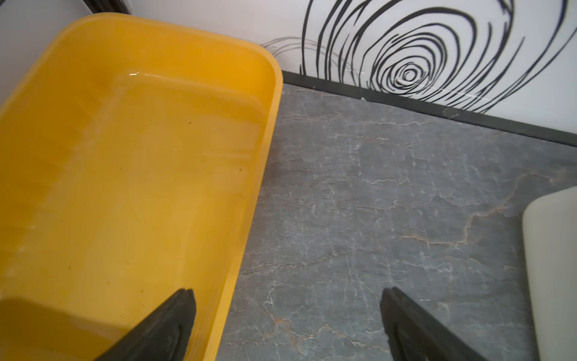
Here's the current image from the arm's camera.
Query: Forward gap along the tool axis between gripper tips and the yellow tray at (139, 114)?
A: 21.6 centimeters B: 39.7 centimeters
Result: A
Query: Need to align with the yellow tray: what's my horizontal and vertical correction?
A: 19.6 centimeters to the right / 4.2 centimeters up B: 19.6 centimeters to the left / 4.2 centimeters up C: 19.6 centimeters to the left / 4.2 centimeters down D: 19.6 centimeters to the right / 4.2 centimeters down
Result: B
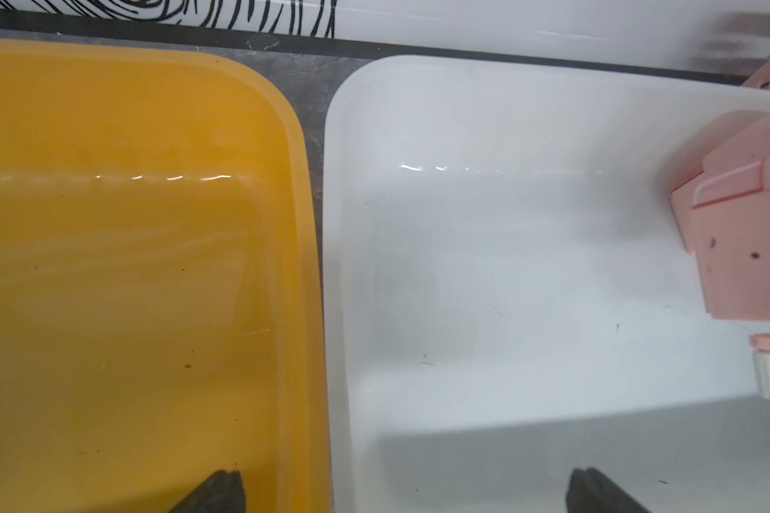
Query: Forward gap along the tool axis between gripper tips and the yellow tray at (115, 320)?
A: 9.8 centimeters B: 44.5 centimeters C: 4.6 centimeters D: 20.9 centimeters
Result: A
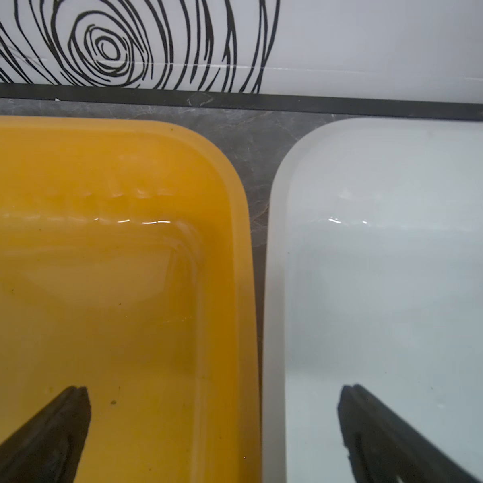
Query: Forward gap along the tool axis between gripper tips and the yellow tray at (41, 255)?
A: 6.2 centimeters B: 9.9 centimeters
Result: B
